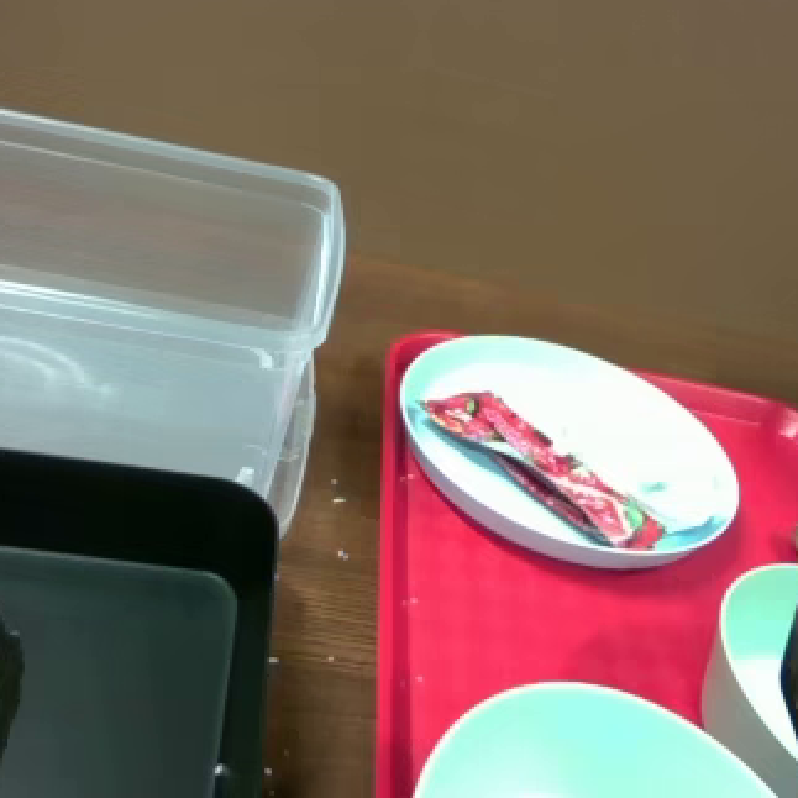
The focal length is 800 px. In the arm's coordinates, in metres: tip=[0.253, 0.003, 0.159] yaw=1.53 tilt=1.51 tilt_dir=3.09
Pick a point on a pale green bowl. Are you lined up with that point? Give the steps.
Pale green bowl: pixel (557, 739)
Spot straight below the gripper: below the image
Error right in the image ≈ 0.081 m
Error up in the image ≈ 0.087 m
Image right, in the arm's axes = (cos(yaw), sin(yaw)) = (cos(1.53), sin(1.53)) = (0.041, 0.999)
Image up, in the arm's axes = (-sin(yaw), cos(yaw)) = (-0.999, 0.041)
Move = error right × image right + error up × image up = 0.081 × (0.041, 0.999) + 0.087 × (-0.999, 0.041) = (-0.084, 0.084) m
New position = tip + move = (0.253, 0.003) + (-0.084, 0.084) = (0.169, 0.087) m
Length of the move = √((-0.084)² + 0.084²) = 0.119 m
Lined up (within 0.02 m)? 0.119 ≥ 0.02, so no
